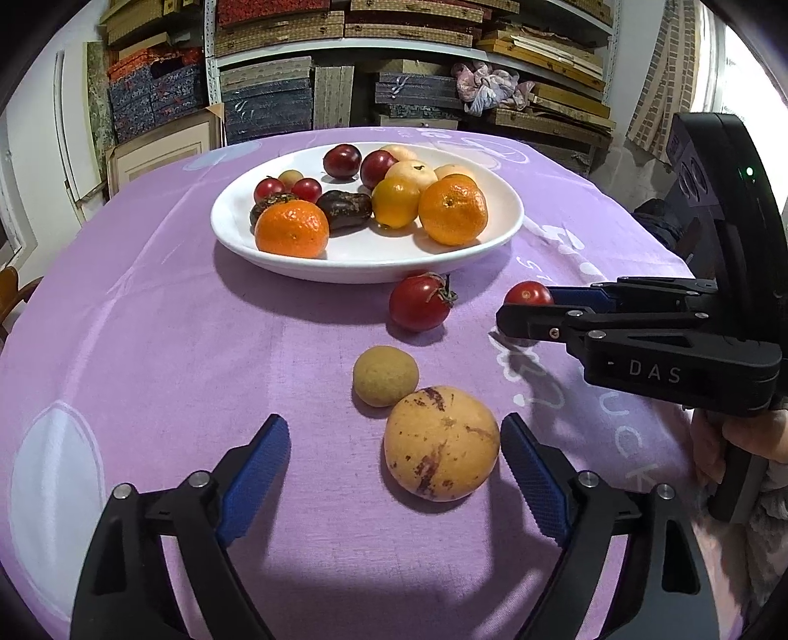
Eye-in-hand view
Q1. In the actual world, the stemmed tomato at column 420, row 302 is how far from the plate at column 365, row 271?
A1. 0.031 meters

Q2. In the actual world, the spotted yellow fruit at column 441, row 443 is how far from the small tan round fruit at column 385, row 375?
A2. 0.041 meters

Q3. Can I get the width of the stemmed tomato?
A3. 0.035 meters

Q4. If I'm looking through this camera, how far away is the small tan round fruit at column 385, row 375?
A4. 0.124 meters

